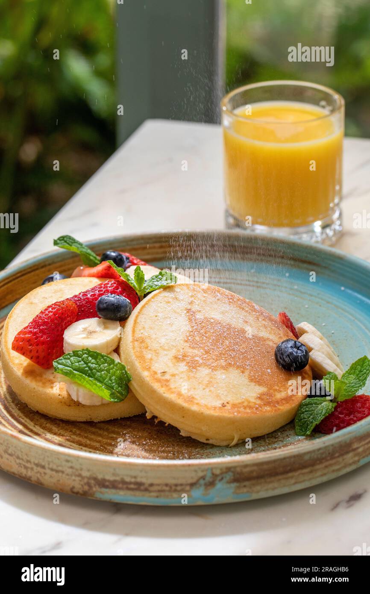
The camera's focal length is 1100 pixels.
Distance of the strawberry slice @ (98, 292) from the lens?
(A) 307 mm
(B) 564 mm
B
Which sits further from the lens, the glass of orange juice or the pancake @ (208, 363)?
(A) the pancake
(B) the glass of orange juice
B
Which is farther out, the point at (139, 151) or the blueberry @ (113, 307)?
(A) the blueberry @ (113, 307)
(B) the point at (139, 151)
B
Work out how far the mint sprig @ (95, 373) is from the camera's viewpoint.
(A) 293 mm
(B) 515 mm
B
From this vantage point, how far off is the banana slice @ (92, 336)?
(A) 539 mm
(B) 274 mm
A
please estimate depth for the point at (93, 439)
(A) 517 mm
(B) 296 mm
A
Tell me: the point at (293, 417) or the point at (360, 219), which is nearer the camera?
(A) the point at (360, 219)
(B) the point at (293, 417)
B
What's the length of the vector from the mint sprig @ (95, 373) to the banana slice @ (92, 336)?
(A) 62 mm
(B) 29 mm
B
